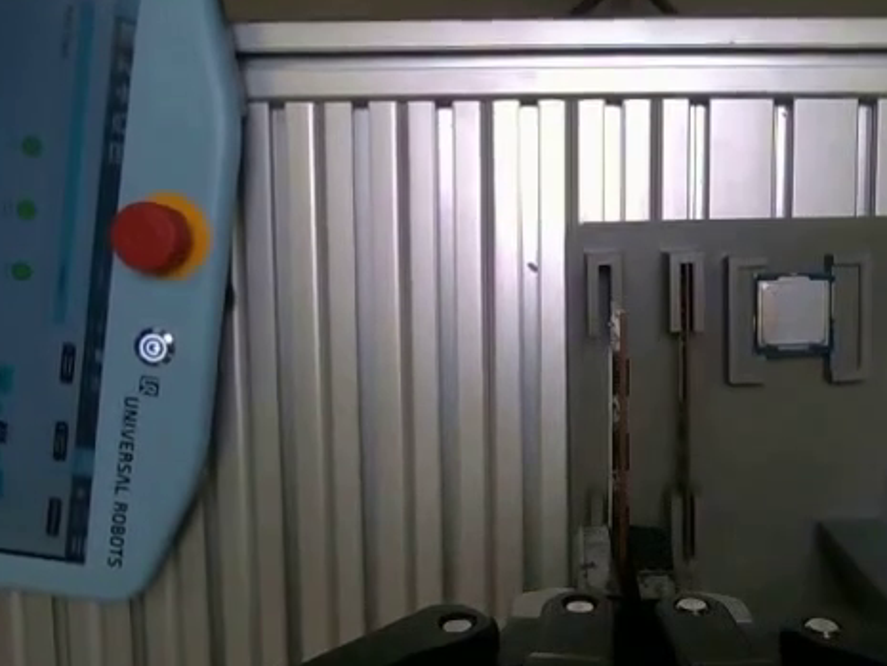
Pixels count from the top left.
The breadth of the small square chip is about 3.3 cm.
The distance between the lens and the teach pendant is 33.1 cm.
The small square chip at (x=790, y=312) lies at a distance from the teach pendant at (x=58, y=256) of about 32.8 cm.
